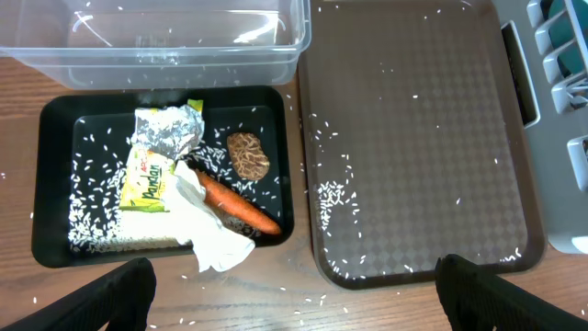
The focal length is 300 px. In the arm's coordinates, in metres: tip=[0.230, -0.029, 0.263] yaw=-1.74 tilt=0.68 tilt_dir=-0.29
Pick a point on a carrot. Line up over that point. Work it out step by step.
Carrot: pixel (239, 202)
Spot straight below the gripper: (273, 242)
Error right in the picture ≈ -0.040 m
Error up in the picture ≈ 0.045 m
Picture right, in the arm's axes = (cos(yaw), sin(yaw)) = (cos(-1.74), sin(-1.74)) = (-0.168, -0.986)
Picture up, in the arm's axes = (-sin(yaw), cos(yaw)) = (0.986, -0.168)
Move = error right × picture right + error up × picture up = -0.040 × (-0.168, -0.986) + 0.045 × (0.986, -0.168) = (0.051, 0.032) m
Target = tip + move = (0.230, -0.029) + (0.051, 0.032) = (0.281, 0.003) m
Distance to move = √(0.051² + 0.032²) = 0.060 m
Already lined up (within 0.02 m)? 0.060 ≥ 0.02, so no
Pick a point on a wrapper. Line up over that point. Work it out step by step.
Wrapper: pixel (161, 152)
Spot straight below the gripper: (273, 242)
Error right in the picture ≈ -0.134 m
Error up in the picture ≈ 0.102 m
Picture right, in the arm's axes = (cos(yaw), sin(yaw)) = (cos(-1.74), sin(-1.74)) = (-0.168, -0.986)
Picture up, in the arm's axes = (-sin(yaw), cos(yaw)) = (0.986, -0.168)
Move = error right × picture right + error up × picture up = -0.134 × (-0.168, -0.986) + 0.102 × (0.986, -0.168) = (0.123, 0.115) m
Target = tip + move = (0.230, -0.029) + (0.123, 0.115) = (0.353, 0.086) m
Distance to move = √(0.123² + 0.115²) = 0.168 m
Already lined up (within 0.02 m)? 0.168 ≥ 0.02, so no
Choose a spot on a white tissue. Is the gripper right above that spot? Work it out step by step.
White tissue: pixel (207, 230)
Spot straight below the gripper: (273, 242)
Error right in the picture ≈ -0.066 m
Error up in the picture ≈ 0.013 m
Picture right, in the arm's axes = (cos(yaw), sin(yaw)) = (cos(-1.74), sin(-1.74)) = (-0.168, -0.986)
Picture up, in the arm's axes = (-sin(yaw), cos(yaw)) = (0.986, -0.168)
Move = error right × picture right + error up × picture up = -0.066 × (-0.168, -0.986) + 0.013 × (0.986, -0.168) = (0.024, 0.063) m
Target = tip + move = (0.230, -0.029) + (0.024, 0.063) = (0.254, 0.034) m
Distance to move = √(0.024² + 0.063²) = 0.067 m
Lined up (within 0.02 m)? 0.067 ≥ 0.02, so no
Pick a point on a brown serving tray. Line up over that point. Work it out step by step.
Brown serving tray: pixel (413, 138)
Spot straight below the gripper: (273, 242)
Error right in the picture ≈ 0.184 m
Error up in the picture ≈ 0.135 m
Picture right, in the arm's axes = (cos(yaw), sin(yaw)) = (cos(-1.74), sin(-1.74)) = (-0.168, -0.986)
Picture up, in the arm's axes = (-sin(yaw), cos(yaw)) = (0.986, -0.168)
Move = error right × picture right + error up × picture up = 0.184 × (-0.168, -0.986) + 0.135 × (0.986, -0.168) = (0.102, -0.204) m
Target = tip + move = (0.230, -0.029) + (0.102, -0.204) = (0.332, -0.233) m
Distance to move = √(0.102² + (-0.204)²) = 0.228 m
Already lined up (within 0.02 m)? 0.228 ≥ 0.02, so no
